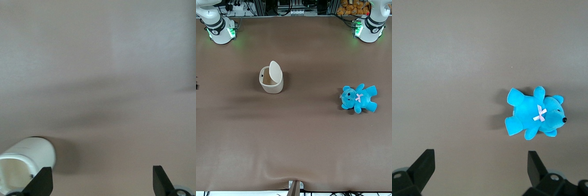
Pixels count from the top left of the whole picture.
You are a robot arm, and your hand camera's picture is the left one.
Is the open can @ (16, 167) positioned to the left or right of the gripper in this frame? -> left
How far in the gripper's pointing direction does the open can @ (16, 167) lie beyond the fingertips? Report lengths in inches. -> roughly 11.4 inches
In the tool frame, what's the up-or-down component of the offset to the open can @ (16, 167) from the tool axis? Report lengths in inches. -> down by 6.0 inches
